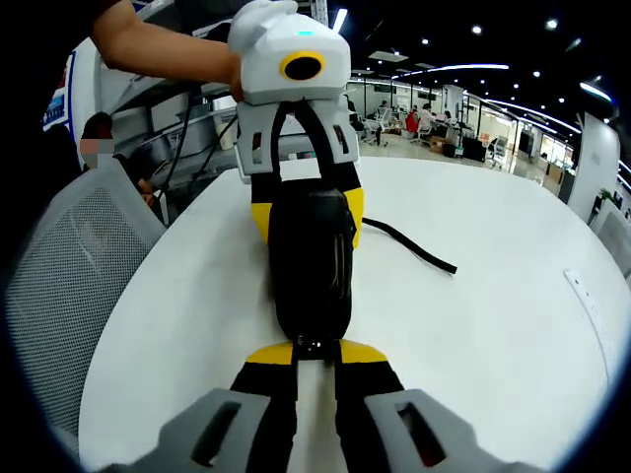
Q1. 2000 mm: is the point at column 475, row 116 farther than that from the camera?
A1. Yes

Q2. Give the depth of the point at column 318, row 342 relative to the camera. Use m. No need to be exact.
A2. 0.11 m

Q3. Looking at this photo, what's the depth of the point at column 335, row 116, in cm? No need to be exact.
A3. 14 cm

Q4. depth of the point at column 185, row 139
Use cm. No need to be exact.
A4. 97 cm

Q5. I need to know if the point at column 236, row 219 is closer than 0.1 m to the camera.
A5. No

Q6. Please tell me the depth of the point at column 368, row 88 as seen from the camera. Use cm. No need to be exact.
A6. 446 cm

